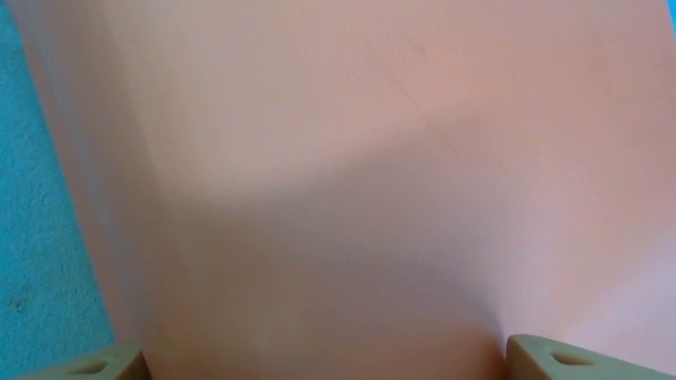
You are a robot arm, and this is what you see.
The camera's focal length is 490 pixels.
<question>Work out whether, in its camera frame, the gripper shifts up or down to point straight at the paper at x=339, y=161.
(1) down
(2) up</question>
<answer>(2)</answer>
